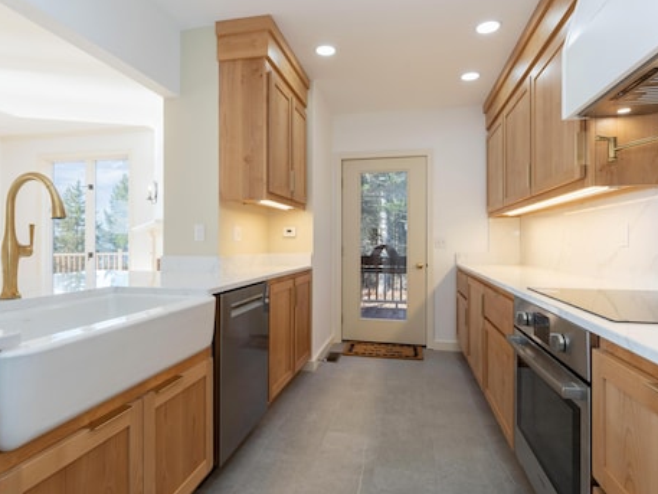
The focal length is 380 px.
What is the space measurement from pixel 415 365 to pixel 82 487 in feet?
9.40

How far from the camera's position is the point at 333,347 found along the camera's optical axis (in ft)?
13.1

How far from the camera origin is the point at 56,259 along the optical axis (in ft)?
18.1

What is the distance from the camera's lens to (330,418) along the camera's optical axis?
7.89 ft

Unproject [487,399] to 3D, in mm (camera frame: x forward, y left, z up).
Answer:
(2430, -1010, -975)

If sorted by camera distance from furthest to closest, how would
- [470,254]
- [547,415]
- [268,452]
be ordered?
[470,254] → [268,452] → [547,415]

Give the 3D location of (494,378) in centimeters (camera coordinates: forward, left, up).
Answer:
(223, -97, -77)

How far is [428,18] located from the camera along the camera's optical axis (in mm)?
2431

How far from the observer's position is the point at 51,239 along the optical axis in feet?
18.1

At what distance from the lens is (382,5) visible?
230 cm

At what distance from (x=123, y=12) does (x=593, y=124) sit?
2508 mm

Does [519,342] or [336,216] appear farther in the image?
[336,216]

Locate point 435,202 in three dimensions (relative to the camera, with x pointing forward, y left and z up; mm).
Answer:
(3993, -1113, 466)

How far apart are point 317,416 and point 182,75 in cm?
247

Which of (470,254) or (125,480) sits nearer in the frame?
(125,480)

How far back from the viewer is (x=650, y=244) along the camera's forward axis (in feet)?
5.83

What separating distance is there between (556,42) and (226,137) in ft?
6.55

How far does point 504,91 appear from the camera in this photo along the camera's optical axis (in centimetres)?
307

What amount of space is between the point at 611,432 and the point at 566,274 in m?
1.81

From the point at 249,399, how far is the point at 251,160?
149 centimetres

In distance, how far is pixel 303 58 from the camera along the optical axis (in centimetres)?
299

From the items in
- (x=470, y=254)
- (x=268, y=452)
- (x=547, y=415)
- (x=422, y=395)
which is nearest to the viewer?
(x=547, y=415)
